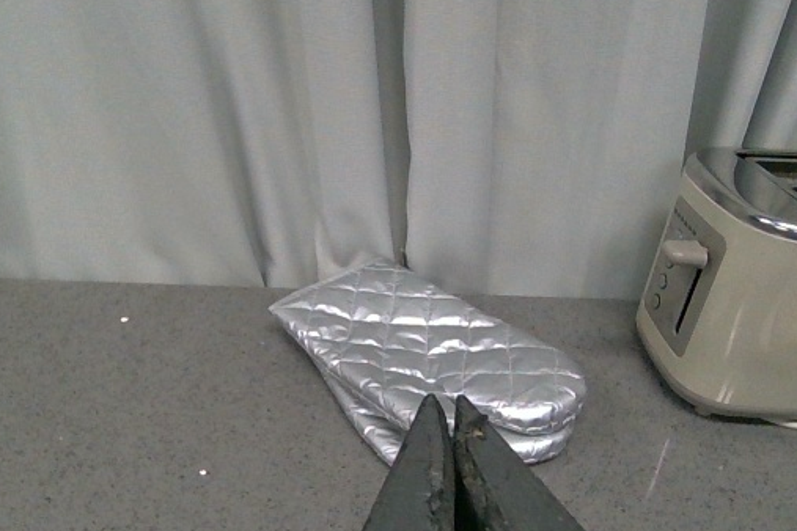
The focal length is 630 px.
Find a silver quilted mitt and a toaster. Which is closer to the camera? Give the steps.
Silver quilted mitt: pixel (389, 341), depth ≈ 55.3 cm
Toaster: pixel (760, 310), depth ≈ 45.9 cm
Comparison: 45.9 < 55.3
Closer: toaster
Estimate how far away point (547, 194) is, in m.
0.628
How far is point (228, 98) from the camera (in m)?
0.582
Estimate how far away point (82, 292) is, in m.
0.660
